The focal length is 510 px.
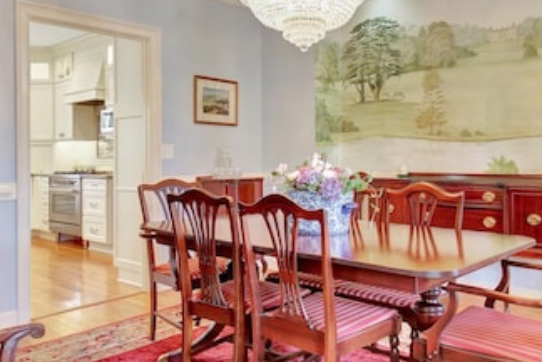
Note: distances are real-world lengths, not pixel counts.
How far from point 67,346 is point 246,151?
2747 millimetres

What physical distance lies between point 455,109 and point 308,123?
4.99ft

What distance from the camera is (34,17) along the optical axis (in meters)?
3.83

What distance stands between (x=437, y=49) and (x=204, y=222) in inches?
119

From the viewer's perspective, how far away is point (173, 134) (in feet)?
15.6

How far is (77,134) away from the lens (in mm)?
7461

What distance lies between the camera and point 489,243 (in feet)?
7.56

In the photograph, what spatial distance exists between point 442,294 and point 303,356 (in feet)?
3.19

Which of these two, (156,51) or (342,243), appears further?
(156,51)

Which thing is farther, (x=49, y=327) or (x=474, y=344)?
(x=49, y=327)

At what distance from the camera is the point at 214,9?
5.04 m

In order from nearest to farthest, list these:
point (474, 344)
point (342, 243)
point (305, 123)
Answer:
point (474, 344) → point (342, 243) → point (305, 123)

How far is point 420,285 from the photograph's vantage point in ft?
5.87

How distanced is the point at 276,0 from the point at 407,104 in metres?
2.21

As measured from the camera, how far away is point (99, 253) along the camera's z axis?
6549mm

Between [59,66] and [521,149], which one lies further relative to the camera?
[59,66]

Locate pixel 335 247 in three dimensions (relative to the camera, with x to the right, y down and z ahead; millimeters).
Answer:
(290, 293, 2269)

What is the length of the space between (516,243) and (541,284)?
1.98 m

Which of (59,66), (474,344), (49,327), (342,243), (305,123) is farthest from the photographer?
(59,66)

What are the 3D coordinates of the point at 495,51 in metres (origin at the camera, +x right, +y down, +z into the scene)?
(1.83, -1.05, 4.07)

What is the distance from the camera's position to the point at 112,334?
11.3 ft

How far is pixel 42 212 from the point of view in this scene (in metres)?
7.79

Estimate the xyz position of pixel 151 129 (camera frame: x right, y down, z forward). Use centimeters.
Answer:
(-104, -45, 457)
